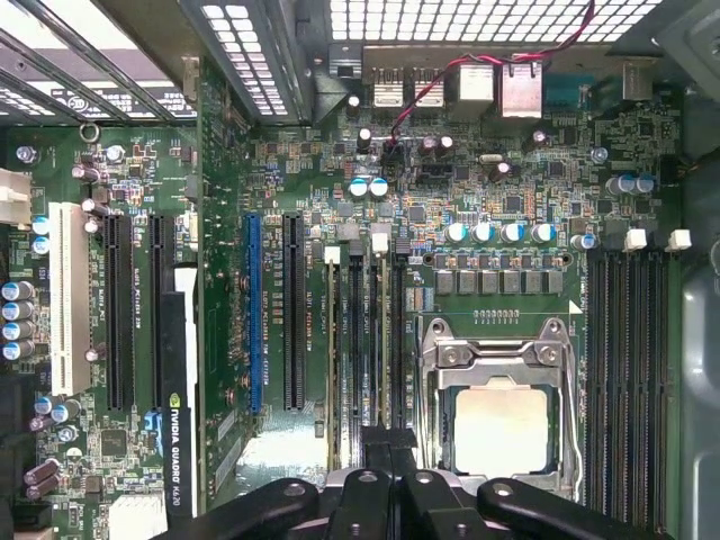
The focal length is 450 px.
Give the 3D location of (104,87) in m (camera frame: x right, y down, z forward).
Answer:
(-0.097, -0.073, 0.169)

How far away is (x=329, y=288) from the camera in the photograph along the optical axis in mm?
196

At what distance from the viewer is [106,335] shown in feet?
0.662

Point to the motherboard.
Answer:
(496, 180)

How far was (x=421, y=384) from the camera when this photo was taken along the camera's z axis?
0.208 metres

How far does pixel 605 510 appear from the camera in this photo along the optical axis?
0.696ft

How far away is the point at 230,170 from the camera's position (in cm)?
16.7

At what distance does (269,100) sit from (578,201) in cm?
14.9

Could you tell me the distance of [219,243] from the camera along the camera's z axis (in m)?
0.155

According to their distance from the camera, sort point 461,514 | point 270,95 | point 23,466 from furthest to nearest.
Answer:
point 23,466, point 270,95, point 461,514

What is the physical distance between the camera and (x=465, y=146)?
0.211 meters

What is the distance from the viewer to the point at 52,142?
207 mm

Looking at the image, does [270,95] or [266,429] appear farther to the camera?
[266,429]

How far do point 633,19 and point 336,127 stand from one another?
0.401 feet

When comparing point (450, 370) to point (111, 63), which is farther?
point (450, 370)

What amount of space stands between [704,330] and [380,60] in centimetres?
19.3

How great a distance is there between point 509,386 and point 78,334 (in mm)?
197

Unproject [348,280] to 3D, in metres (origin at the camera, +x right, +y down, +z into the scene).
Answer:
(-0.005, 0.002, 0.208)
